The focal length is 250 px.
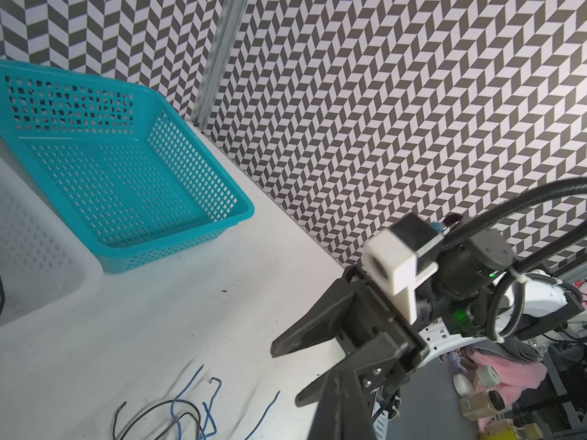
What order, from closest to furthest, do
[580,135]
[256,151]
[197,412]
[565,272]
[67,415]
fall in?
[67,415], [197,412], [580,135], [565,272], [256,151]

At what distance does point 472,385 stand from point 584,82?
68.3cm

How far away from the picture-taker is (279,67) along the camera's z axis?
0.688 meters

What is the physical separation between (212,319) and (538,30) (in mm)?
786

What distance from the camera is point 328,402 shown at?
0.230 ft

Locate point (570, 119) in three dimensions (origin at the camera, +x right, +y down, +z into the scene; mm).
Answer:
(557, -195, 424)

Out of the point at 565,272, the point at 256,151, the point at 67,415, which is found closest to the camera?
the point at 67,415

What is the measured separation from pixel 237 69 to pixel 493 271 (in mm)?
769

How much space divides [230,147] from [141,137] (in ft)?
0.841

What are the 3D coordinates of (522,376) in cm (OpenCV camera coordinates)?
(58.5, 37.5, 51.6)

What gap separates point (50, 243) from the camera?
34.2 centimetres

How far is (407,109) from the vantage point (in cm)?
56.6

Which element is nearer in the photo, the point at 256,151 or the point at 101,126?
the point at 101,126

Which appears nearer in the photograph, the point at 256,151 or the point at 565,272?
the point at 565,272

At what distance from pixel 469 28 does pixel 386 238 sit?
56.5 centimetres

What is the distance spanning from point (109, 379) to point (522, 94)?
0.837 metres

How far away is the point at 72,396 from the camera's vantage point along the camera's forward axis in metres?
0.328

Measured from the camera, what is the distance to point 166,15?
0.587m

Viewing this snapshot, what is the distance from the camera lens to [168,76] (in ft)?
2.220

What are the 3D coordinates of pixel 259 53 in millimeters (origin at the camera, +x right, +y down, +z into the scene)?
(-79, -405, 700)

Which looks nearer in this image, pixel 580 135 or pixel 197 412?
pixel 197 412

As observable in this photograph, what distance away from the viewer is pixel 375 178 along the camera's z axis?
0.654 metres

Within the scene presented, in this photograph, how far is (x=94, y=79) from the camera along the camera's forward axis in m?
0.518
